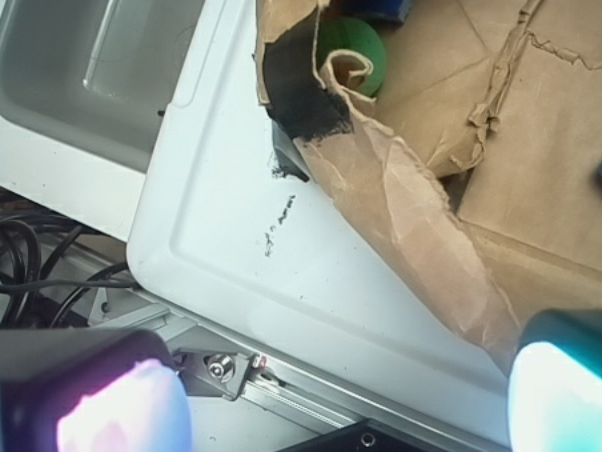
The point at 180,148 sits 9.9 inches from the camera.
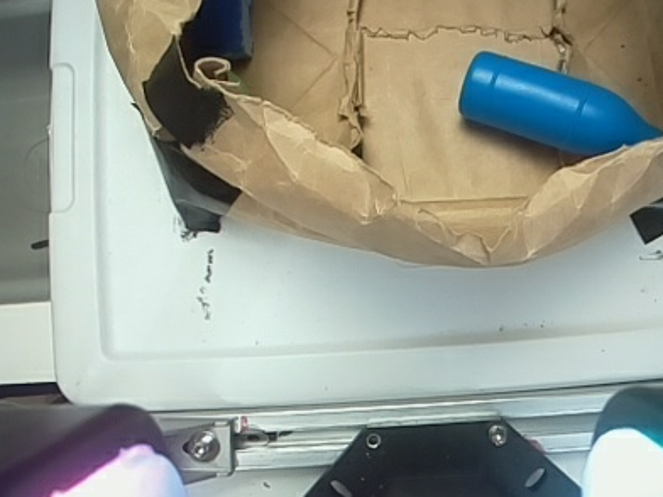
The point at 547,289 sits 10.8 inches from the camera.
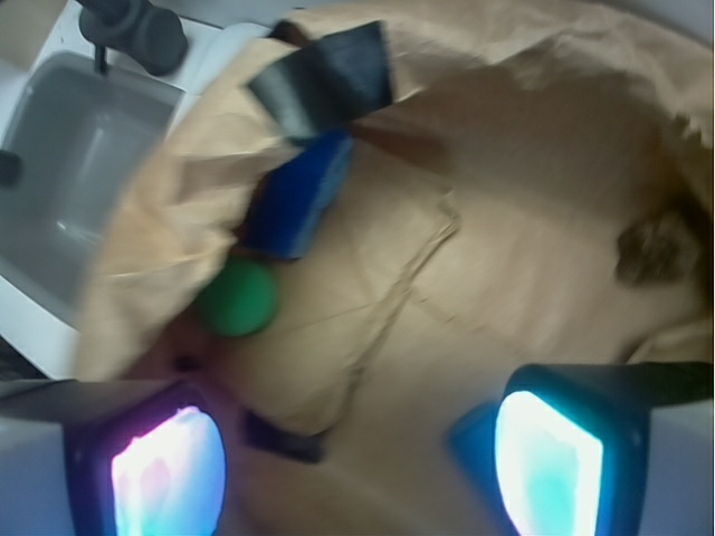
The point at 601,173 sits 6.4 inches from the camera.
